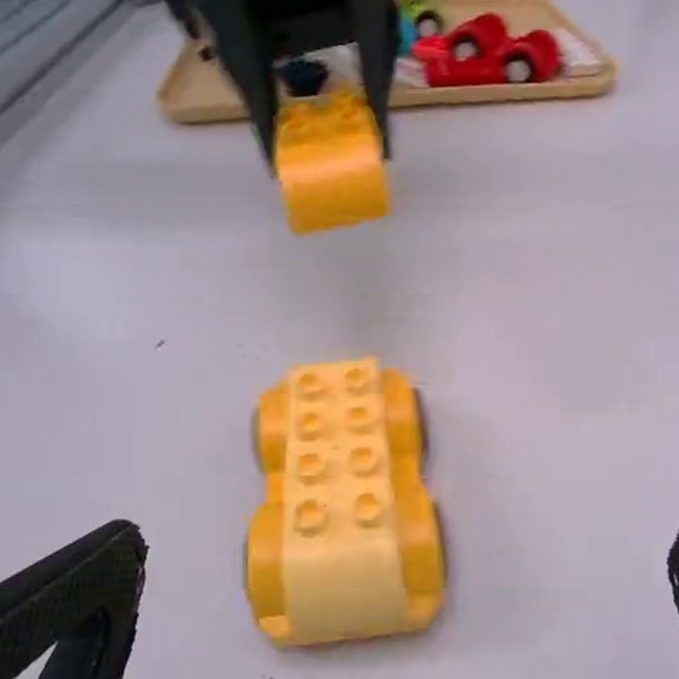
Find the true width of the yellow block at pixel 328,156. 3.2 cm
